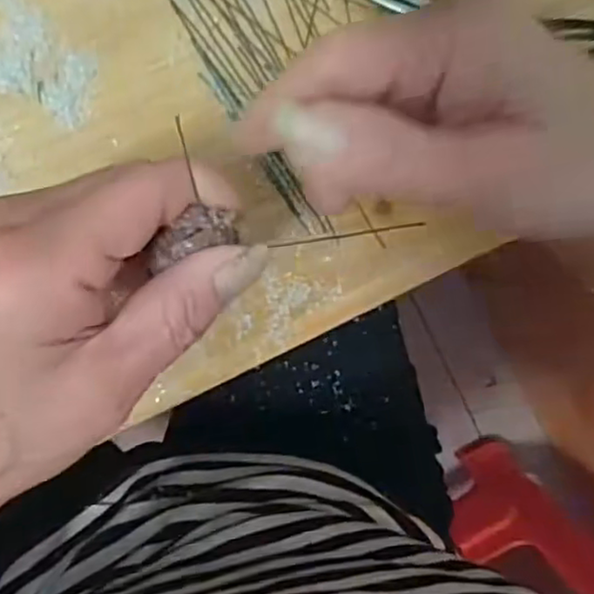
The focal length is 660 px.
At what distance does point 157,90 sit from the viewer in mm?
279

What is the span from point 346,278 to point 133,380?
147 millimetres

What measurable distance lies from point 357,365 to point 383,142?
0.925 feet

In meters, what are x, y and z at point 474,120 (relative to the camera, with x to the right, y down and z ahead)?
(0.047, -0.048, 0.181)

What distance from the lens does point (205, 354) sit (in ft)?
0.96

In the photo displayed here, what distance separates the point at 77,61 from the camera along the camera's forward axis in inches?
10.62

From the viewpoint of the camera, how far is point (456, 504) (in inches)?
37.27

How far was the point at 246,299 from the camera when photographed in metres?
0.29

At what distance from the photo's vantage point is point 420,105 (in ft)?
0.61

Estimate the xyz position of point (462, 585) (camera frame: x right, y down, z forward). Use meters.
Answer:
(0.062, 0.110, 0.279)

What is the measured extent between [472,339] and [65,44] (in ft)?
3.00

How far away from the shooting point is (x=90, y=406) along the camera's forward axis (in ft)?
0.57

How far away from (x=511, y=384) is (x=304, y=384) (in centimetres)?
72.7

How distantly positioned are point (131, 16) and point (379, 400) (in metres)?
0.29

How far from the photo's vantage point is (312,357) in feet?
1.42

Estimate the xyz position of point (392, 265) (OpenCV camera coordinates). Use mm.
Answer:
(42, -16, 310)

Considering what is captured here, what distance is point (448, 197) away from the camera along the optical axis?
0.588ft
